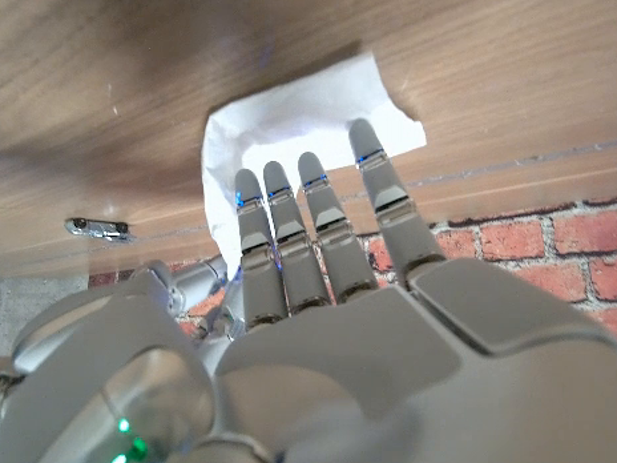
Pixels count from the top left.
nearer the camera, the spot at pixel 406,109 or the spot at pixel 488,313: The spot at pixel 488,313.
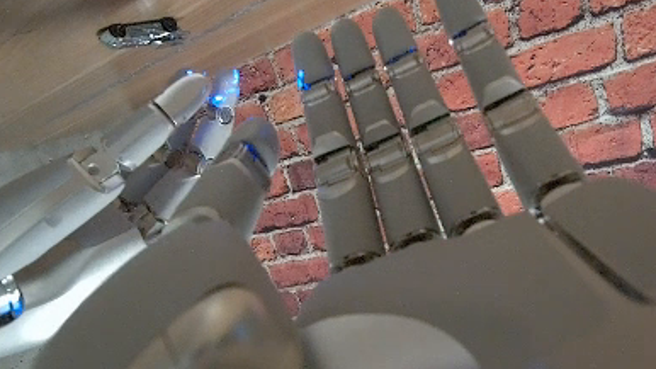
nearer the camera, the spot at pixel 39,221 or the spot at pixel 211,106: The spot at pixel 39,221.
